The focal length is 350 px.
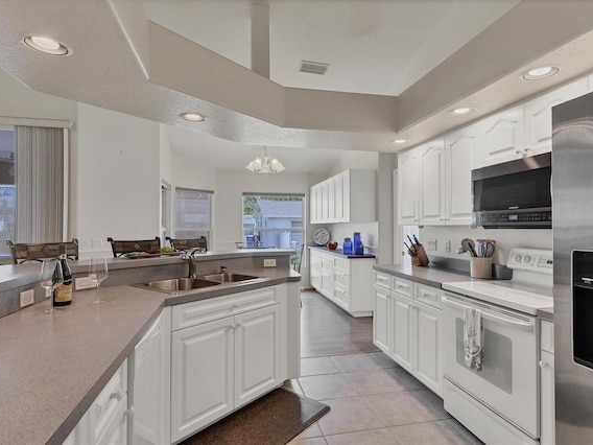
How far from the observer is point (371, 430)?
2272 millimetres

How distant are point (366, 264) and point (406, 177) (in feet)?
6.17

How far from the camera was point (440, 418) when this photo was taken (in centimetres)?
241

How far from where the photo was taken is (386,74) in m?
3.83

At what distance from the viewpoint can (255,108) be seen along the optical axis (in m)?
2.49

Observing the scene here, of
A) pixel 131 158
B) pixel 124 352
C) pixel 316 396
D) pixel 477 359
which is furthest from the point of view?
pixel 131 158

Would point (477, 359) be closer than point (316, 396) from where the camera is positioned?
Yes

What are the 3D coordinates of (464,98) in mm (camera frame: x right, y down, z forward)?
(1098, -810, 2257)

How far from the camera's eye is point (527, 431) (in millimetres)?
1754

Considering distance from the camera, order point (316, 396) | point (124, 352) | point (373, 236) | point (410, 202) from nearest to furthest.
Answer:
point (124, 352) → point (316, 396) → point (410, 202) → point (373, 236)

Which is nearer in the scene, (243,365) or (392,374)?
(243,365)

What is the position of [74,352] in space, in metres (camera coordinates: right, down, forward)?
(-0.73, 0.43, 1.16)

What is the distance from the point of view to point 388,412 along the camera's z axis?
250cm

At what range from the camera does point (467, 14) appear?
2642mm

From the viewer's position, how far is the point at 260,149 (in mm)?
6261

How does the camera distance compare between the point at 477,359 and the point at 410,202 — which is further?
the point at 410,202

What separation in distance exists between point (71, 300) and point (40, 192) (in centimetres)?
280

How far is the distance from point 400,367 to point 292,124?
243cm

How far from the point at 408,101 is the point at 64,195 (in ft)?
12.5

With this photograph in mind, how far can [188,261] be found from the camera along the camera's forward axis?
271cm

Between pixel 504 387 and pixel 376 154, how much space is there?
156 inches

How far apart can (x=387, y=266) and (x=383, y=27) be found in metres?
2.14

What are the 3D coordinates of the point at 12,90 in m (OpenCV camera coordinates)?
(-3.15, -1.46, 3.90)
